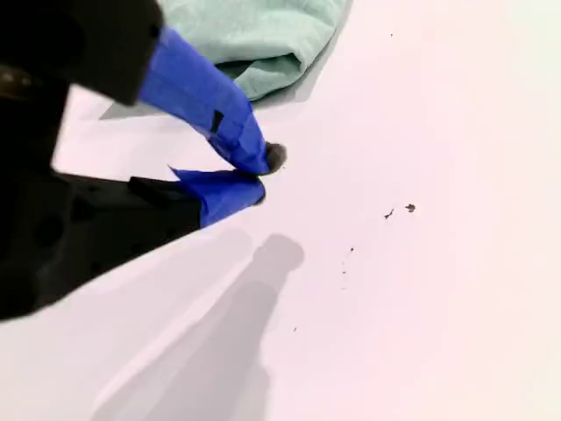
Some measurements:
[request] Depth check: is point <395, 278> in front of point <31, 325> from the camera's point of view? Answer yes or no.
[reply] Yes.
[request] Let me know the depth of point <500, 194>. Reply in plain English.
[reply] Point <500, 194> lies at roughly 124 mm from the camera.
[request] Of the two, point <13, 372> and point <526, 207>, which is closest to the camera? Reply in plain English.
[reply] Of point <13, 372> and point <526, 207>, the lower depth value goes to point <526, 207>.
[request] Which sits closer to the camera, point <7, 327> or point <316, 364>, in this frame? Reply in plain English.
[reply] For point <7, 327> versus point <316, 364>, closer to the camera is point <316, 364>.
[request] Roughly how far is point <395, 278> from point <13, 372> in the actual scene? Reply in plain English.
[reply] The actual distance between point <395, 278> and point <13, 372> is close to 158 mm.
